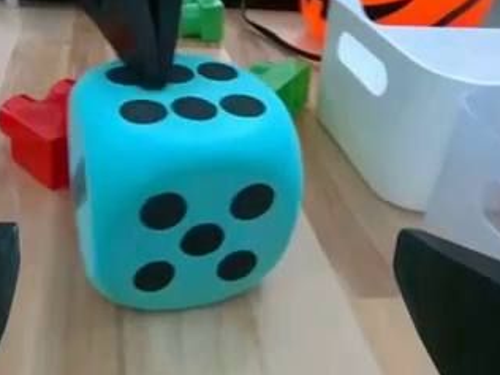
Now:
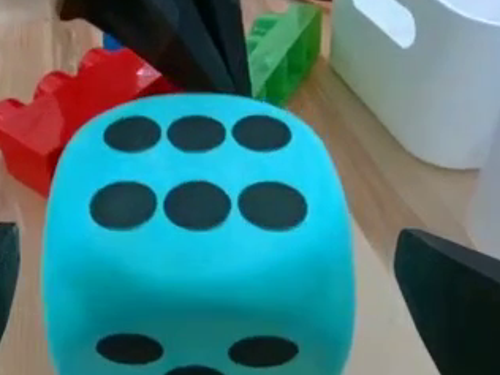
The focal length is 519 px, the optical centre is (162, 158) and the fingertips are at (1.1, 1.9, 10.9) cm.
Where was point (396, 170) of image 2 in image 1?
[359, 203]
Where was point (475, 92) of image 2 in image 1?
[431, 136]
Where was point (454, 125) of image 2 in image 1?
[411, 164]
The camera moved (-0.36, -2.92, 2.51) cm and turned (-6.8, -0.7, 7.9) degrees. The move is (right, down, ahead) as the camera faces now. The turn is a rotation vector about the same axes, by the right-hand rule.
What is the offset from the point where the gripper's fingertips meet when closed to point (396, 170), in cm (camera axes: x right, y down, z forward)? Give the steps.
Same point in image 1: (359, 203)
Lens distortion: small
Corrected for the turn = (359, 203) rotated by (6.8, 0.7, -7.9) degrees = (366, 113)
Shift in y = 113 - 170 = -57 px
Pixels from centre = 113 - 158 = -45 px
Depth = (focal length · move down - pixels from centre · move ahead) / shift = (519 · (-2.92) - (-45) · 2.51) / (-57) = (-1515.48 - (-112.95)) / (-57) = -1402.53 / (-57) = 24.6 cm
Right of the camera = (x - centre x) · depth / focal length = (396 - 162) · 24.6 / 519 = 11.1 cm
Down from the camera = (y - centre y) · depth / focal length = (170 - 158) · 24.6 / 519 = 0.6 cm
Offset = (right, down, depth) - fingertips = (11.1, 0.6, 24.6) - (1.1, 1.9, 10.9) = (10.0, -1.3, 13.7) cm
Between the fingers? no
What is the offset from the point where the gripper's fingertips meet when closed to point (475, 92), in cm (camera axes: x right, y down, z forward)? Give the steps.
Same point in image 1: (431, 136)
Lens distortion: small
Corrected for the turn = (431, 136) rotated by (6.8, 0.7, -7.9) degrees = (434, 35)
Shift in y = 35 - 92 = -57 px
Pixels from centre = 35 - 158 = -123 px
Depth = (focal length · move down - pixels from centre · move ahead) / shift = (519 · (-2.92) - (-123) · 2.51) / (-57) = (-1515.48 - (-308.73)) / (-57) = -1206.75 / (-57) = 21.2 cm
Right of the camera = (x - centre x) · depth / focal length = (475 - 162) · 21.2 / 519 = 12.8 cm
Down from the camera = (y - centre y) · depth / focal length = (92 - 158) · 21.2 / 519 = -2.7 cm
Offset = (right, down, depth) - fingertips = (12.8, -2.7, 21.2) - (1.1, 1.9, 10.9) = (11.7, -4.6, 10.3) cm
Between the fingers? no
